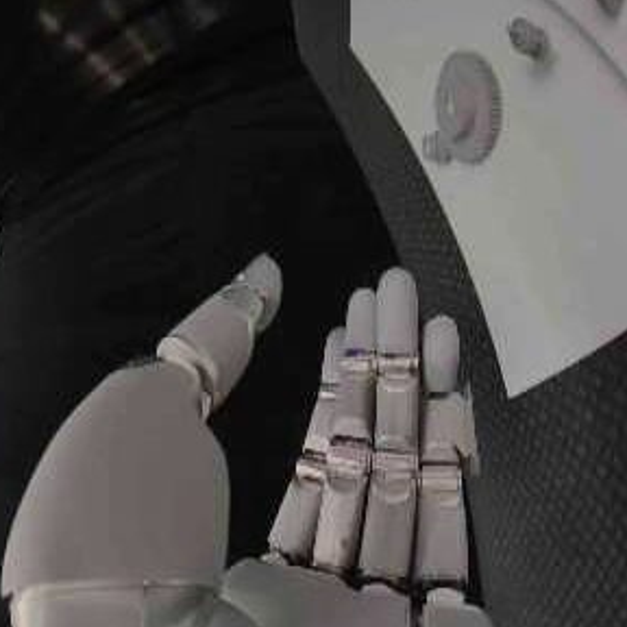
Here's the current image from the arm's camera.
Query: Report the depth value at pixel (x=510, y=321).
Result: 19.0 centimetres, roughly.
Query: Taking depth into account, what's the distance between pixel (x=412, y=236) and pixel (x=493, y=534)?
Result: Roughly 26.8 centimetres.
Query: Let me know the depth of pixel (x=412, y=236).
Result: 34.8 centimetres or so.
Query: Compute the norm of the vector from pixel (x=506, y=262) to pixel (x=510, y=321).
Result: 3.2 centimetres or so.
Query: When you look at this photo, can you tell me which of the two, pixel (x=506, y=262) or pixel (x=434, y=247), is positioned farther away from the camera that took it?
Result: Looks like pixel (x=434, y=247).
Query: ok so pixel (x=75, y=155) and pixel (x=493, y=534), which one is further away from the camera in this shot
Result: pixel (x=75, y=155)
